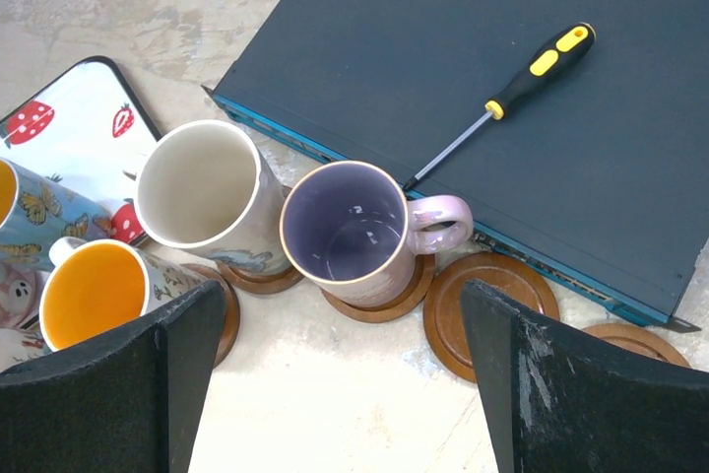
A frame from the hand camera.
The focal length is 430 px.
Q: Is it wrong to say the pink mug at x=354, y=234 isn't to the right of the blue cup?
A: yes
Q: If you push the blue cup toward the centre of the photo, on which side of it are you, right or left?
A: left
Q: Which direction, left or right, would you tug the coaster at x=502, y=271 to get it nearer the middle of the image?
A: left
